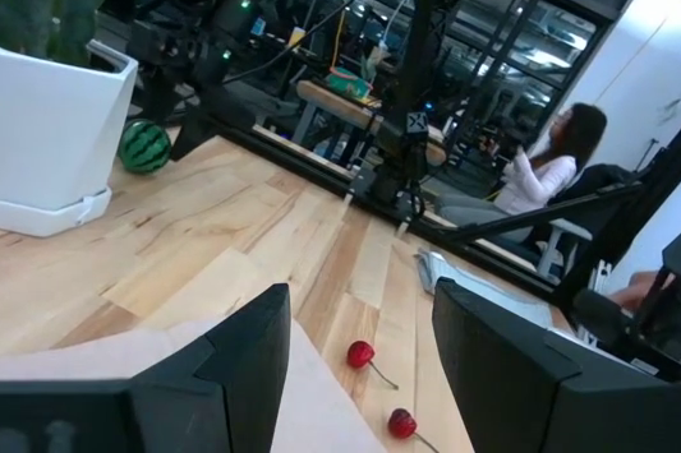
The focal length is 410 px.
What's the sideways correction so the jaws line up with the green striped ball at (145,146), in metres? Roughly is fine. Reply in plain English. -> The lateral shift required before the jaws line up with the green striped ball at (145,146) is 0.21 metres left.
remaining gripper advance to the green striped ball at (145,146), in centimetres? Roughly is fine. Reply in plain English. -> Projected onto the approach axis, the distance from the fingertips to the green striped ball at (145,146) comes to 38 centimetres.
